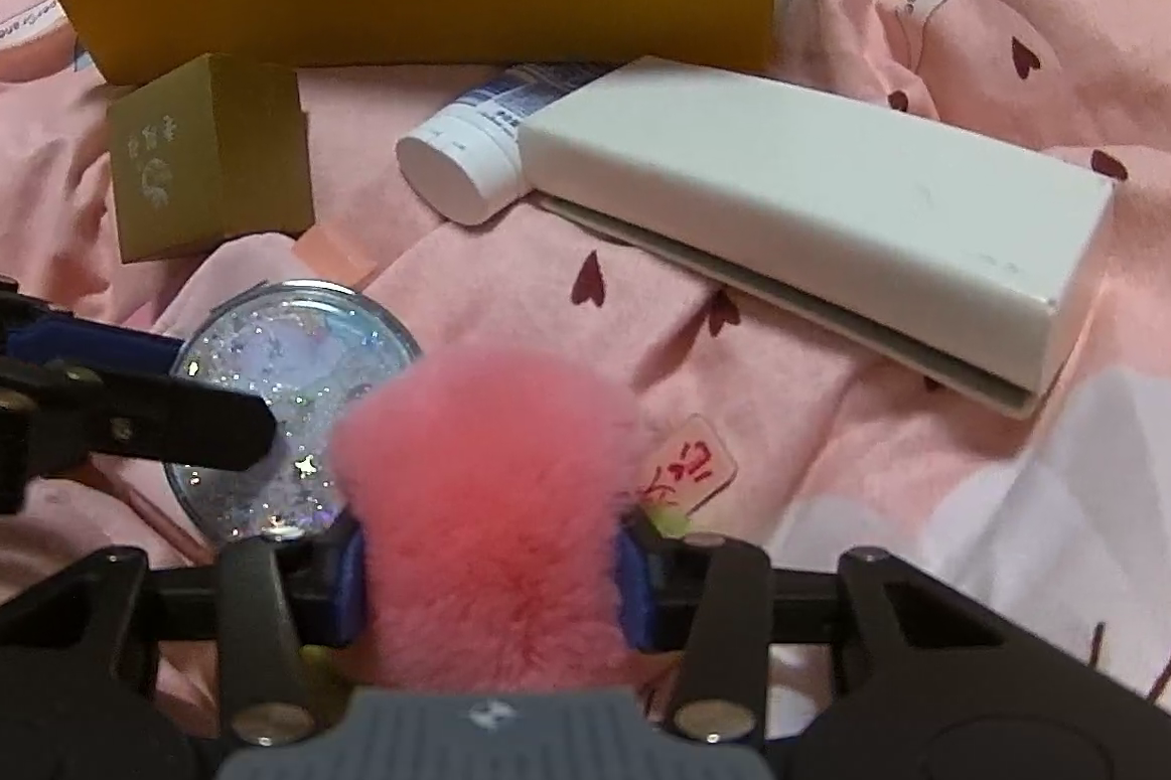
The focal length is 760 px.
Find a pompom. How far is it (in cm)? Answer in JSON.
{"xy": [493, 516], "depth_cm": 11.0}
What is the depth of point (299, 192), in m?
0.24
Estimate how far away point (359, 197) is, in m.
0.25
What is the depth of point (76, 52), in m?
0.35
